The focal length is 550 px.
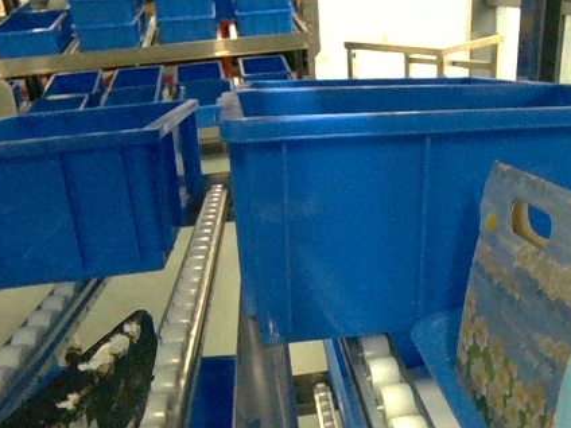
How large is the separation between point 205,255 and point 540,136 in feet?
1.487

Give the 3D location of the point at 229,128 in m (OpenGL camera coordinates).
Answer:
(-0.035, 0.055, -0.353)

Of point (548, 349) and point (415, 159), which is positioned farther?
point (415, 159)

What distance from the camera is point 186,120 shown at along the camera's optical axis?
89.4 centimetres

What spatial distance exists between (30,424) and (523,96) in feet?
2.562

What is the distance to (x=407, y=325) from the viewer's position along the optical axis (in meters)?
0.419

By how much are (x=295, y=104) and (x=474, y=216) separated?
34.7 centimetres

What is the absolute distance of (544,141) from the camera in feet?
1.250

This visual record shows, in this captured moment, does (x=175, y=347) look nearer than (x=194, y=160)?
Yes

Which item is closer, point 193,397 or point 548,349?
point 548,349

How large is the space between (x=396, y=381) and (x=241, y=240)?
0.155m

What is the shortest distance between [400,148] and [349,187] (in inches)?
1.74

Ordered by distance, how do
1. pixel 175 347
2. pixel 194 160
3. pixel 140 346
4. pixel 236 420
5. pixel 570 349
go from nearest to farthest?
pixel 140 346 < pixel 570 349 < pixel 236 420 < pixel 175 347 < pixel 194 160

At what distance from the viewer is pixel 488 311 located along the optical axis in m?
0.322

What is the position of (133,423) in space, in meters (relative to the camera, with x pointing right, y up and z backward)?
(-0.025, -0.035, -0.094)

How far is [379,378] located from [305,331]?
6.5 centimetres

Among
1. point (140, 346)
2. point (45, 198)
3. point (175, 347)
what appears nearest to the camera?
point (140, 346)

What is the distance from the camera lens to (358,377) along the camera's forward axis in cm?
41.8

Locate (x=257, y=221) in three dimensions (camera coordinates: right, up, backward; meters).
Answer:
(-0.018, -0.005, -0.381)

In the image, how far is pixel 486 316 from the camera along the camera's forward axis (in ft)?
1.062

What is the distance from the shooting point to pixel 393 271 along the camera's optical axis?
1.314 ft

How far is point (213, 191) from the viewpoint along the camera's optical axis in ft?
3.208

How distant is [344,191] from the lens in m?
0.376
